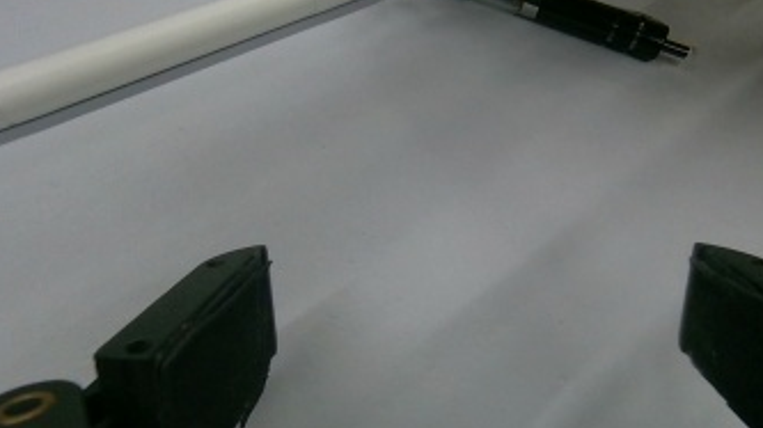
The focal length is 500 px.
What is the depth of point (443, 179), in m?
0.14
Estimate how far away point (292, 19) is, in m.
0.16
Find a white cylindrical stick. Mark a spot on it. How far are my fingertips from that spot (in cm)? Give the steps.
Where the fingertips would meet: pixel (469, 273), depth: about 11.4 cm
White cylindrical stick: pixel (17, 94), depth: about 12.9 cm
Forward = object depth - fingertip depth = 12.9 - 11.4 = 1.5 cm
Right of the fingertips: about -11.6 cm
Down from the fingertips: about -4.6 cm
Distance = sqrt(forward^2 + right^2 + down^2) = sqrt(1.5^2 + (-11.6)^2 + (-4.6)^2) = 12.6 cm
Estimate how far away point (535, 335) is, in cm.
12.4
